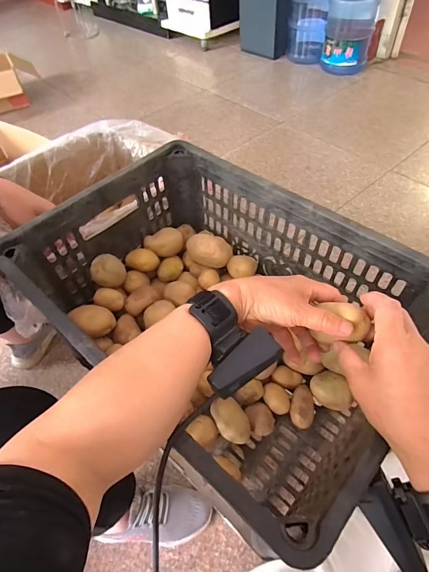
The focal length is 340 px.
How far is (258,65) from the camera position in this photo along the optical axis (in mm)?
2256

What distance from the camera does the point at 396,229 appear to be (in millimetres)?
1200

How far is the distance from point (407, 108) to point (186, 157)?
1777 mm

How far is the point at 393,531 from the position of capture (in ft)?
0.838

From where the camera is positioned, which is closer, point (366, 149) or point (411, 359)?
point (411, 359)

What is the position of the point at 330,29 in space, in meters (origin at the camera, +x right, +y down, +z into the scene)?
(0.658, -1.452, 1.921)

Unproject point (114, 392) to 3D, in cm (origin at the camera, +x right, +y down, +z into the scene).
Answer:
(-7.1, 7.6, 24.1)

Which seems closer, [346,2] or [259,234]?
[259,234]

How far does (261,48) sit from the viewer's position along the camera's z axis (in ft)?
7.520

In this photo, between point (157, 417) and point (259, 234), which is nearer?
point (157, 417)

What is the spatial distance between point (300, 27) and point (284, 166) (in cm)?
121.7

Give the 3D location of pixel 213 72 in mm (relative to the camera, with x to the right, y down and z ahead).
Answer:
(-4, -1393, 2217)

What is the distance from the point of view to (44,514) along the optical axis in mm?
184

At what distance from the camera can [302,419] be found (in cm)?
52.1

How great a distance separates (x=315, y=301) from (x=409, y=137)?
1645mm

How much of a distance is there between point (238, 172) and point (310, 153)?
3.955 ft

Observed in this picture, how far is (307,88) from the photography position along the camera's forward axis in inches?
78.54

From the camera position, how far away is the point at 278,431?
1.799 ft

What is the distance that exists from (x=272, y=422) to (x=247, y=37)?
260.2 centimetres

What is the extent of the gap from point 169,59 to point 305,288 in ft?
8.576

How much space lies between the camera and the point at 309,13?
202.3 cm

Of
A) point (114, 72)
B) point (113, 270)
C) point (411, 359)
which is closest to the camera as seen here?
point (411, 359)

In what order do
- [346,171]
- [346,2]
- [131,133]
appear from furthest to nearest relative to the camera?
1. [346,2]
2. [346,171]
3. [131,133]
